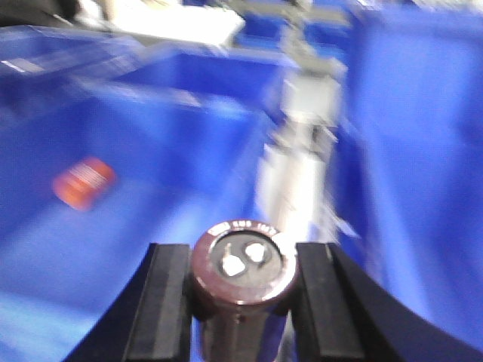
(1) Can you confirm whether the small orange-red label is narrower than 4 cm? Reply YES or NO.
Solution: NO
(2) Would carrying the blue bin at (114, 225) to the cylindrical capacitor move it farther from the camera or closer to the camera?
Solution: Closer
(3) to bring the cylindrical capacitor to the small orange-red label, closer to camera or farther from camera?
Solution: Farther
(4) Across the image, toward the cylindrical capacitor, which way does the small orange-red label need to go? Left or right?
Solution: Right
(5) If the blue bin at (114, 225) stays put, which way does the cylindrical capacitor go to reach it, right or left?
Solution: Left
